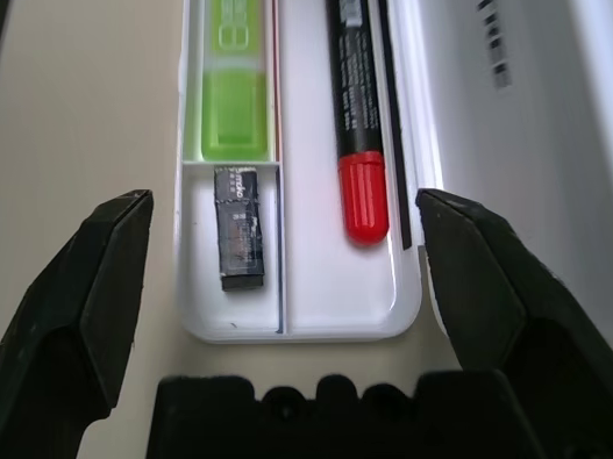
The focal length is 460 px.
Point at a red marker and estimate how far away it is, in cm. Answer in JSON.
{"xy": [350, 37], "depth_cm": 18.5}
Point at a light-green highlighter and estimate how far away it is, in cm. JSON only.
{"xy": [234, 80], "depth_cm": 18.0}
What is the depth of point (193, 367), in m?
0.163
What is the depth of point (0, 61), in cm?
19.3
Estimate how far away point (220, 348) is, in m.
0.165
